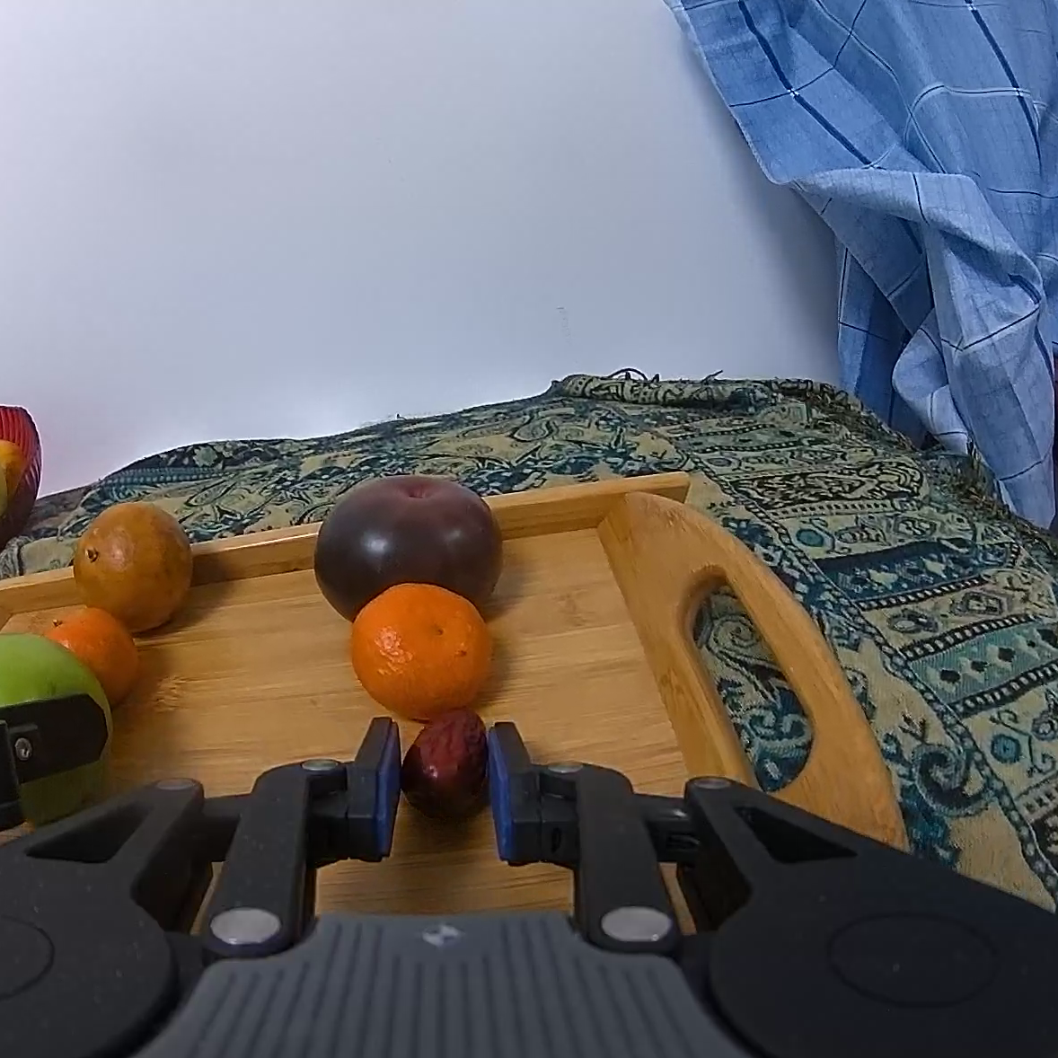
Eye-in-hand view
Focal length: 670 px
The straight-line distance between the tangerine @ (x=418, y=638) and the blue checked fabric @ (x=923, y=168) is 548 mm.
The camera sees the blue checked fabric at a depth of 358 mm.
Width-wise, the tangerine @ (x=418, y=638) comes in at 40 mm.
